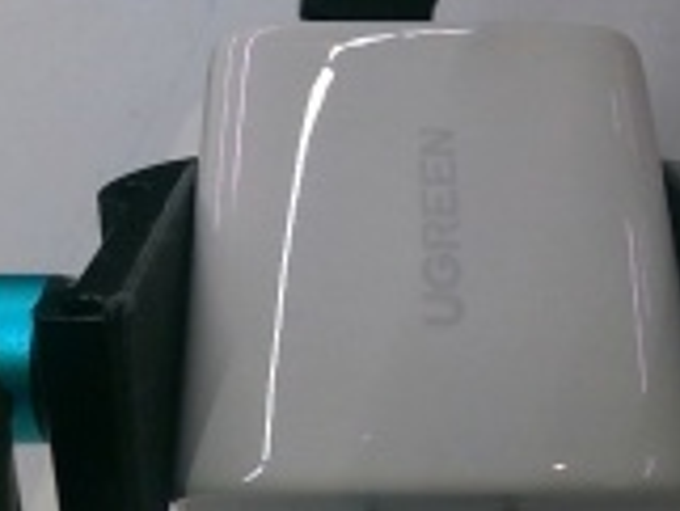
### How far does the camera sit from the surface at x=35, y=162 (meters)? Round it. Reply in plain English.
The distance between the lens and the surface at x=35, y=162 is 0.36 meters.

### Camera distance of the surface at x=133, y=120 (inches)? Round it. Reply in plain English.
In this image, the depth of the surface at x=133, y=120 is roughly 14 inches.

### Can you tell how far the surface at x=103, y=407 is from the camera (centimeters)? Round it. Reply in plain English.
The range from the camera to the surface at x=103, y=407 is 8 centimeters.

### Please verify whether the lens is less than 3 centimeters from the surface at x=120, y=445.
nope

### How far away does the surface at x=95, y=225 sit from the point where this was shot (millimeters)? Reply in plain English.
Relative to the camera, the surface at x=95, y=225 sits at a depth of 314 millimeters.

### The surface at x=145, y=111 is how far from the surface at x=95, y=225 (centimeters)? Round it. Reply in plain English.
The Euclidean distance from the surface at x=95, y=225 to the surface at x=145, y=111 measures 5 centimeters.

